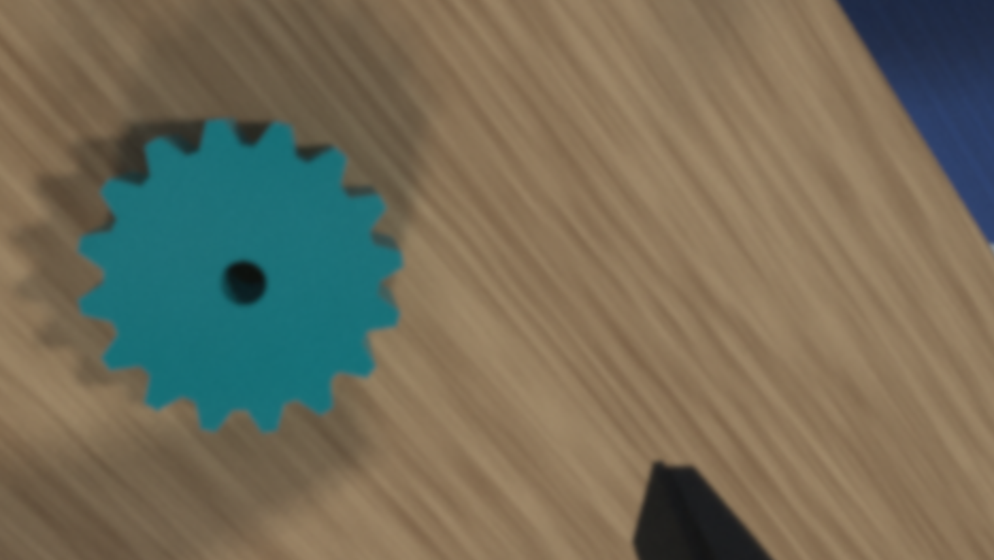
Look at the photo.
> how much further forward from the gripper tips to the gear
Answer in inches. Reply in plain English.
1.0 in.
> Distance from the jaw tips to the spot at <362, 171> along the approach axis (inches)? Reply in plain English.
About 1.9 in, forward only.
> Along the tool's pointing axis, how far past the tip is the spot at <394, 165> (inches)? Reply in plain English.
1.9 in more.
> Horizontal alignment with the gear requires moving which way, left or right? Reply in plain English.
Looks like left.
